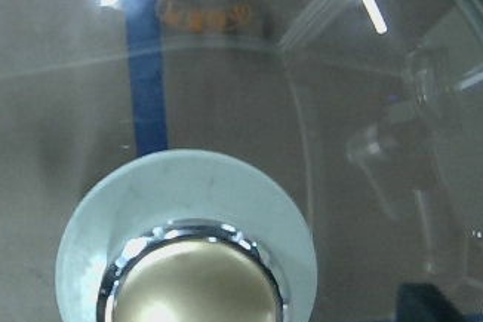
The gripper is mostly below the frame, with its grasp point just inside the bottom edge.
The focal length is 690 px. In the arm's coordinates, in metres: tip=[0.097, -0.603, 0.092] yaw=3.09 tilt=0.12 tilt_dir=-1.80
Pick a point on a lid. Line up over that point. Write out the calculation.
Lid: at (234, 9)
Where the gripper would land: (192, 308)
Offset right in the picture: about 0.016 m
Offset up in the picture: about 0.073 m
Picture right, in the arm's axes = (cos(yaw), sin(yaw)) = (cos(3.09), sin(3.09)) = (-0.999, 0.052)
Picture up, in the arm's axes = (-sin(yaw), cos(yaw)) = (-0.052, -0.999)
Move = offset right * picture right + offset up * picture up = 0.016 * (-0.999, 0.052) + 0.073 * (-0.052, -0.999) = (-0.020, -0.072) m
New position = tip + move = (0.097, -0.603) + (-0.020, -0.072) = (0.077, -0.675) m
Length of the move = sqrt((-0.020)^2 + (-0.072)^2) = 0.075 m
Lined up before the move (within 0.02 m)? 0.075 >= 0.02, so no
